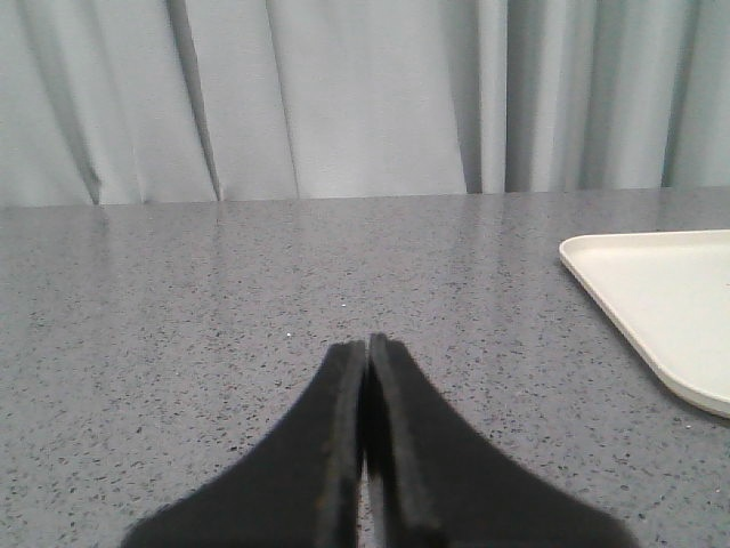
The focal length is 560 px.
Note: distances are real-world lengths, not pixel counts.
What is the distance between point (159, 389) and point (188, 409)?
0.088 feet

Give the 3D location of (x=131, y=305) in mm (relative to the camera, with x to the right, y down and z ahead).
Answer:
(-161, 39, 386)

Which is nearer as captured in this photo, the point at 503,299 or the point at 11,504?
the point at 11,504

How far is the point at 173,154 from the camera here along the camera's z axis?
60.9 cm

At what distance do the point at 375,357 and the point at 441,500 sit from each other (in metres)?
0.05

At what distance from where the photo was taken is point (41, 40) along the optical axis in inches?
22.82

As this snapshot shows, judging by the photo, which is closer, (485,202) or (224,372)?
(224,372)

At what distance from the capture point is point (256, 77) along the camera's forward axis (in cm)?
57.3

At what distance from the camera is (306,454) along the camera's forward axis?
7.1 centimetres

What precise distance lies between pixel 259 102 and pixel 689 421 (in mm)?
478

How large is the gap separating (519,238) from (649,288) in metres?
0.13

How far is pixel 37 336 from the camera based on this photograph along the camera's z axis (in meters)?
0.35

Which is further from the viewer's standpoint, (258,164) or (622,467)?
(258,164)

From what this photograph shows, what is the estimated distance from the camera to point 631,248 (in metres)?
0.44

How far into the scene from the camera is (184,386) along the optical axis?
0.955ft

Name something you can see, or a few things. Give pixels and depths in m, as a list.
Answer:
- plate (662, 297): 0.361 m

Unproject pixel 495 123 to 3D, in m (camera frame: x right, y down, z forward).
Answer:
(0.141, -0.135, 0.608)

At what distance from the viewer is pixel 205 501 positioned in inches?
2.37
